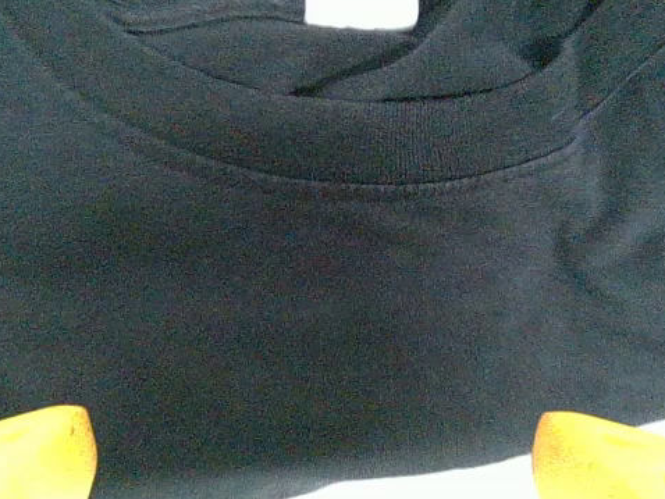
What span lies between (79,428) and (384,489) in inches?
4.50

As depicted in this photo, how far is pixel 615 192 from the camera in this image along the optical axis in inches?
6.38

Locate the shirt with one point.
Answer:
(291,302)

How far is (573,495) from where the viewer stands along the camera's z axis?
84 mm

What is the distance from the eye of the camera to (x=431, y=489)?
178mm

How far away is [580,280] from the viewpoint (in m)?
0.16

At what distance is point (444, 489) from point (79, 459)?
0.410ft

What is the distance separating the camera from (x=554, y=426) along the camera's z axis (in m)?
0.09

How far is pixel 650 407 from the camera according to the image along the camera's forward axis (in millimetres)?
163

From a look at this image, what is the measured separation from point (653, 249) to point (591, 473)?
4.27 inches

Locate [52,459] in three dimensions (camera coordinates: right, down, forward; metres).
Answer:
(-0.042, 0.031, 0.080)

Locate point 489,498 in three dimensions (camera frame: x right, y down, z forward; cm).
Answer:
(5.1, 8.1, 18.0)

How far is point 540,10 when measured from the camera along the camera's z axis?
0.15 metres

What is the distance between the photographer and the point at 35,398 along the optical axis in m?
0.14
